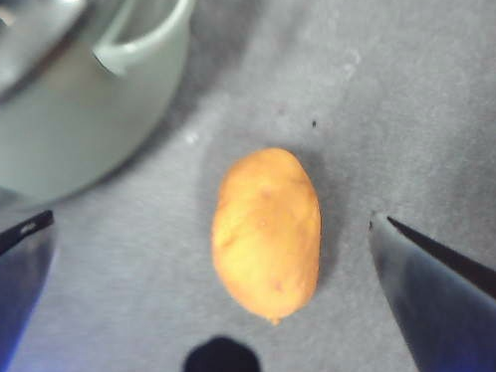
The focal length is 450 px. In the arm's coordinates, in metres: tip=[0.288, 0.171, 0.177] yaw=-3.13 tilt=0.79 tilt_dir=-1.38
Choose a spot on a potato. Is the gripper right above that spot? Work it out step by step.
Potato: pixel (267, 232)
Where the gripper would land: (249, 267)
Error right in the image ≈ 0.009 m
Error up in the image ≈ 0.018 m
Image right, in the arm's axes = (cos(yaw), sin(yaw)) = (cos(-3.13), sin(-3.13)) = (-1.000, -0.012)
Image up, in the arm's axes = (-sin(yaw), cos(yaw)) = (0.012, -1.000)
Move = error right × image right + error up × image up = 0.009 × (-1.000, -0.012) + 0.018 × (0.012, -1.000) = (-0.009, -0.018) m
Goal = tip + move = (0.288, 0.171) + (-0.009, -0.018) = (0.279, 0.153) m
Length of the move = √((-0.009)² + (-0.018)²) = 0.02012 m
Lined up (within 0.02 m)? 0.02012 ≥ 0.02, so no
